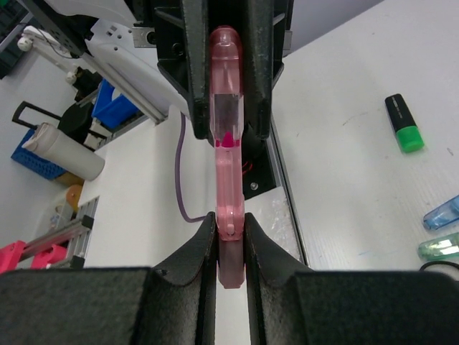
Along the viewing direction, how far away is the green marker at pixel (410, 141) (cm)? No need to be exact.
About 38 cm
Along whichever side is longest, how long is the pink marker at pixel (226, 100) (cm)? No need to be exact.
About 10 cm
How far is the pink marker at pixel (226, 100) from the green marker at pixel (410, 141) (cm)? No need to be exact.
About 37 cm
